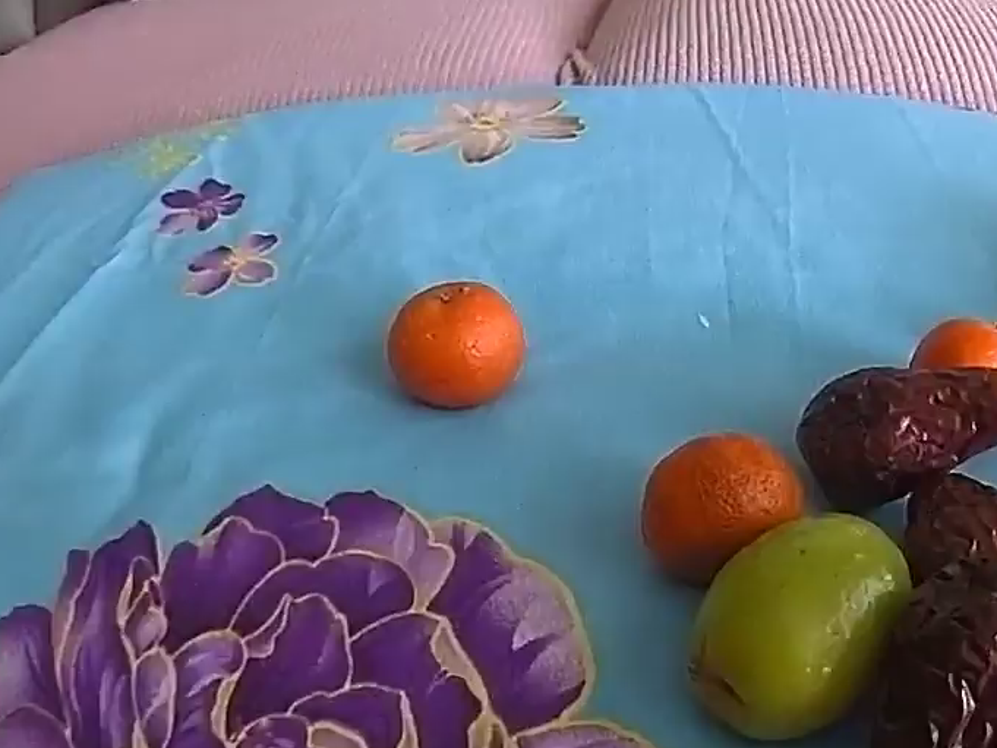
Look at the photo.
**After the wrist spins the camera half a turn around its viewing axis, where would the green fruit at [792, 625] be relative to the orange at [460, 341]: left or right?**
left

**Would `dist(the orange at [460, 341]) > dist(the green fruit at [792, 625])` evaluate to true, with dist measured from the camera?**
yes

**Between the green fruit at [792, 625] and the orange at [460, 341], which has the larger pixel column number, counting from the image's left edge: the orange at [460, 341] or the green fruit at [792, 625]?**
the green fruit

**Relative to the orange at [460, 341], does the green fruit at [792, 625] belong to the foreground or the background of the shot?**
the foreground

